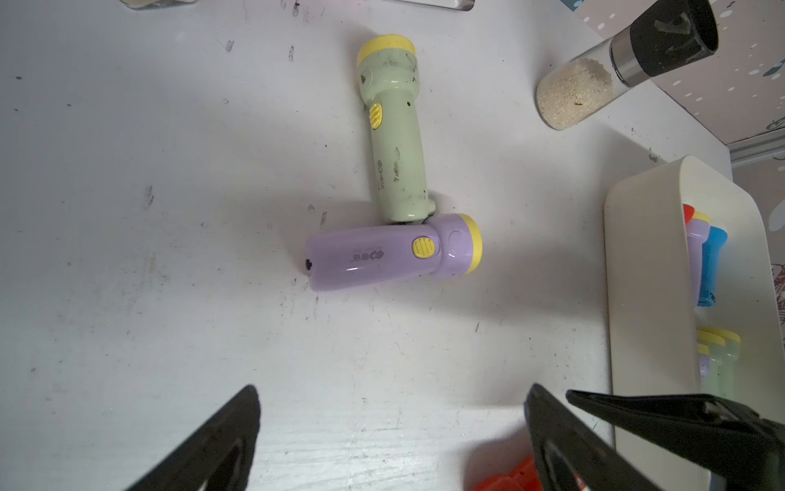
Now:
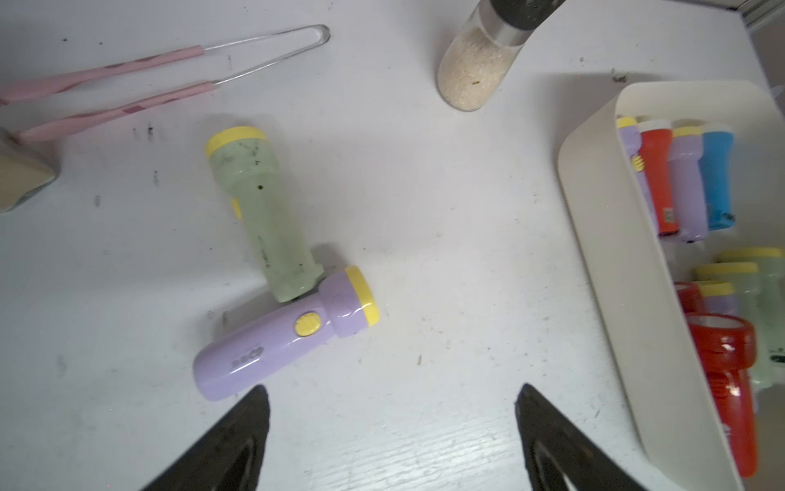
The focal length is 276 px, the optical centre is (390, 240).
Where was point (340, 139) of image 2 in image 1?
[454, 101]
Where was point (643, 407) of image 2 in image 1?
hidden
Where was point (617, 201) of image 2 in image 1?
[662, 246]
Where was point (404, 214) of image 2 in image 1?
[490, 192]
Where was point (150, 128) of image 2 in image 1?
[297, 3]
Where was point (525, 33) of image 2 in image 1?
[643, 77]
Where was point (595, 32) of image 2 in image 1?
[644, 113]
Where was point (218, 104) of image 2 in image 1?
[363, 16]
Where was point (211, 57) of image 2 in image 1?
out of view
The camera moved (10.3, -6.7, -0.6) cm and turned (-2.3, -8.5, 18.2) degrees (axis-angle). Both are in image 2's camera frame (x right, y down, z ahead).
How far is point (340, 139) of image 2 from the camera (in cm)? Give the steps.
In image 1: (454, 101)
Lens distortion: small, but non-square pixels can throw off triangulation
Estimated depth: about 25.9 cm
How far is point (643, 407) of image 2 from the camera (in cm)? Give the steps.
In image 1: hidden, so can't triangulate
Estimated depth: about 24.6 cm
